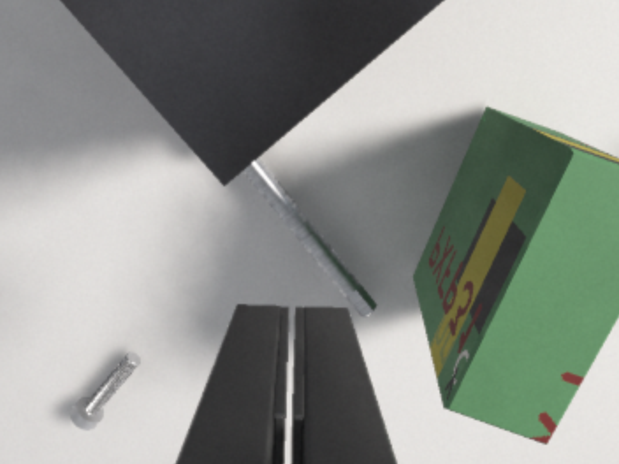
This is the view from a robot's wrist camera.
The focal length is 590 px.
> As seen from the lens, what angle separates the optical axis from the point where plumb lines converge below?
roughly 19°
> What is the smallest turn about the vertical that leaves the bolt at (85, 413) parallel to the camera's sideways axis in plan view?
roughly 50°
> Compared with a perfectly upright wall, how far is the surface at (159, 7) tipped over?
roughly 90°
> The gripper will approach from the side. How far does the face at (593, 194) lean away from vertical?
roughly 90°
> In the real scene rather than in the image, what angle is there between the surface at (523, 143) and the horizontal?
roughly 90°
